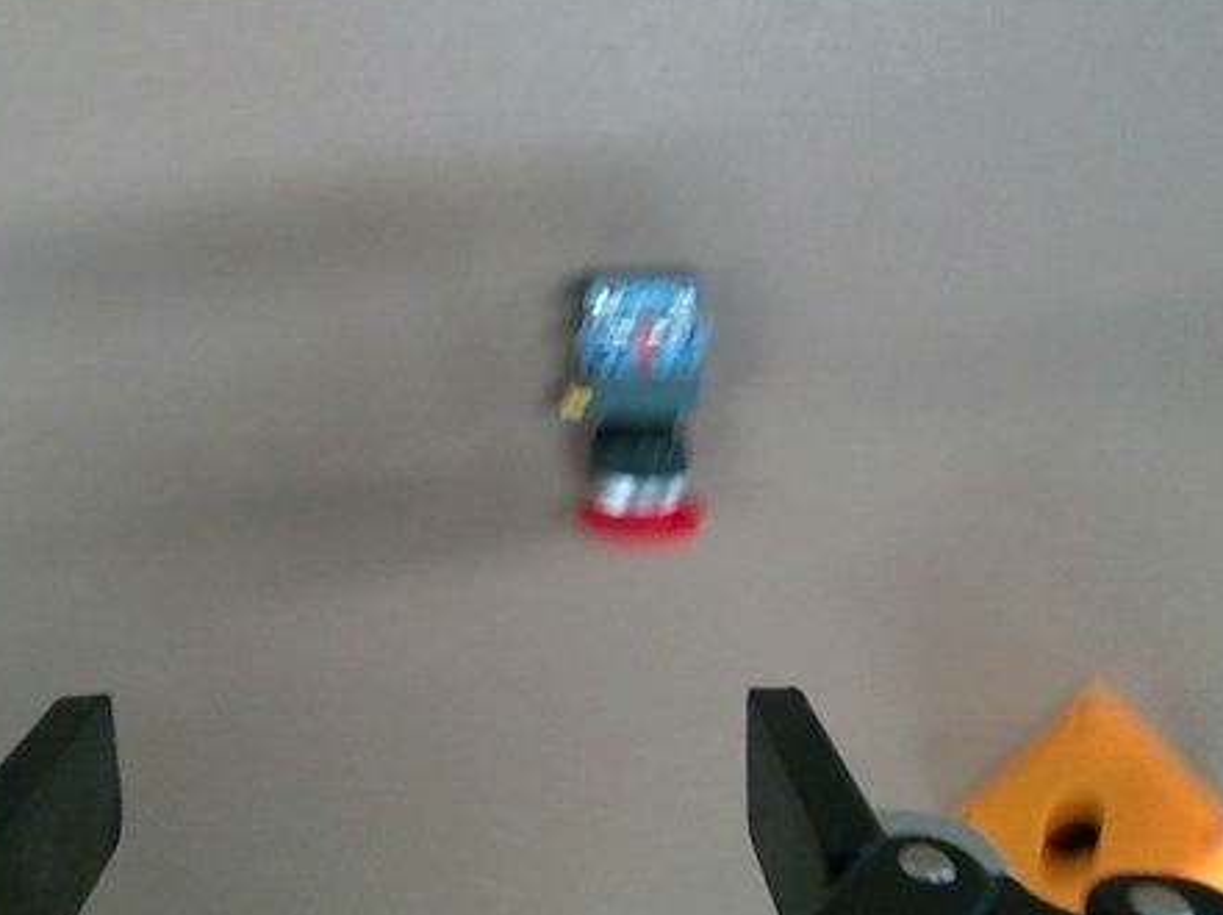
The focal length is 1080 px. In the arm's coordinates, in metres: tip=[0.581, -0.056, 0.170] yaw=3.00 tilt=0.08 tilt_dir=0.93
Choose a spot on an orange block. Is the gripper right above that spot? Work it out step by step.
Orange block: at (1096, 802)
Spot straight below the gripper: (484, 411)
Offset right in the picture ≈ 0.182 m
Offset up in the picture ≈ -0.114 m
Picture right, in the arm's axes = (cos(yaw), sin(yaw)) = (cos(3.00), sin(3.00)) = (-0.990, 0.141)
Picture up, in the arm's axes = (-sin(yaw), cos(yaw)) = (-0.141, -0.990)
Move = offset right · picture right + offset up · picture up = 0.182 · (-0.990, 0.141) + (-0.114) · (-0.141, -0.990) = (-0.164, 0.139) m
Target = tip + move = (0.581, -0.056) + (-0.164, 0.139) = (0.417, 0.083) m
Distance to move = √((-0.164)² + 0.139²) = 0.215 m
Lined up (within 0.02 m)? 0.215 ≥ 0.02, so no
